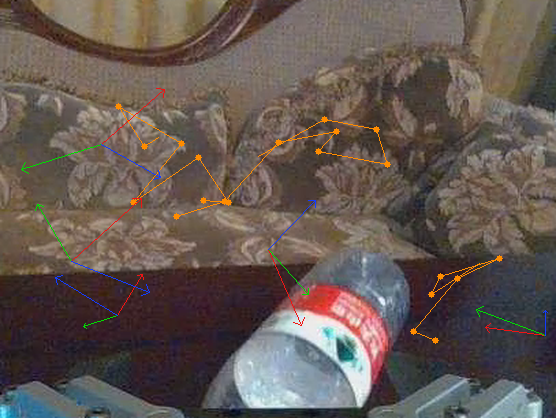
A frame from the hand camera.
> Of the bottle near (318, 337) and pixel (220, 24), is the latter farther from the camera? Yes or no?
Yes.
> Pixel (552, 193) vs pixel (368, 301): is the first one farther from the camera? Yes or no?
Yes.
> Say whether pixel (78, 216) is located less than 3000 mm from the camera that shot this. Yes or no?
Yes.
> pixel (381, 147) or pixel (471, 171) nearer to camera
Pixel (471, 171).
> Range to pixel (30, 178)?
1130 mm.
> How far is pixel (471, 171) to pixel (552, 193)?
174 mm.
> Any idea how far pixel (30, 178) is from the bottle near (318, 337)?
1049 mm.
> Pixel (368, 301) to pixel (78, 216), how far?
991 mm.
